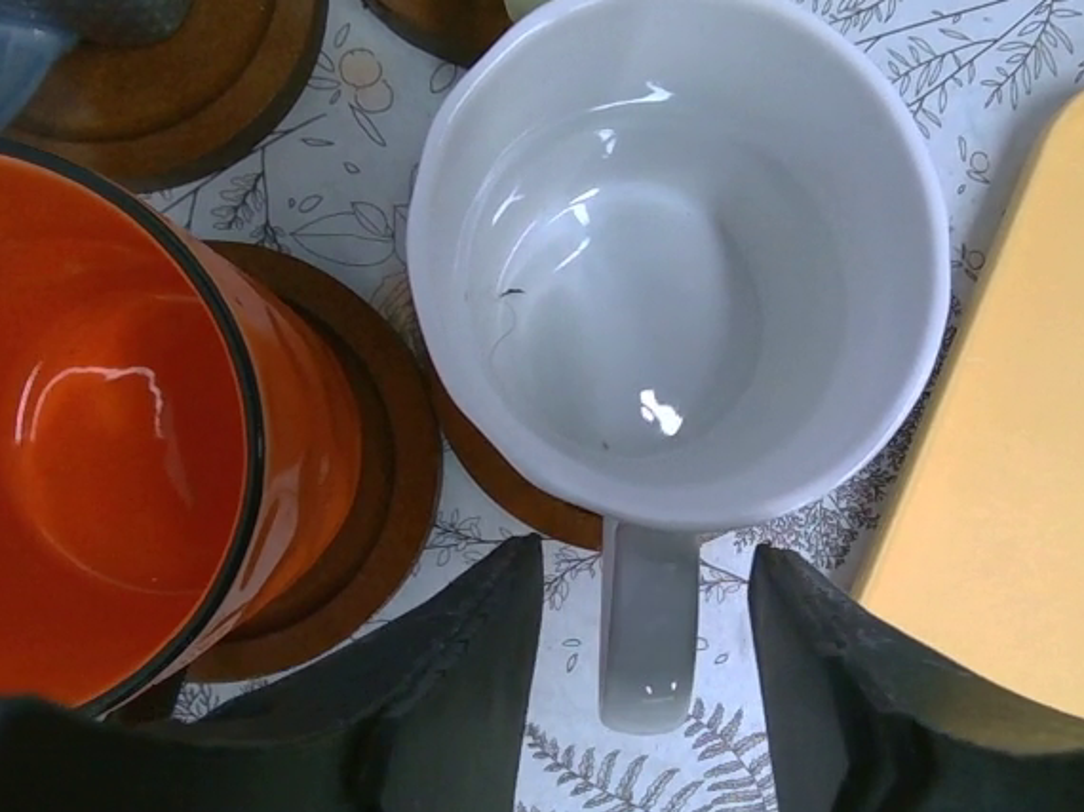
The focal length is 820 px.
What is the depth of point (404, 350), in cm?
20.6
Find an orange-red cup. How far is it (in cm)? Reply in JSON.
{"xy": [56, 419], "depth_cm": 19.0}
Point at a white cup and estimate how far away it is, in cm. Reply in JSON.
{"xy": [679, 269], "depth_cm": 22.1}
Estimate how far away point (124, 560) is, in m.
0.193
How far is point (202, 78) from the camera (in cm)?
19.8
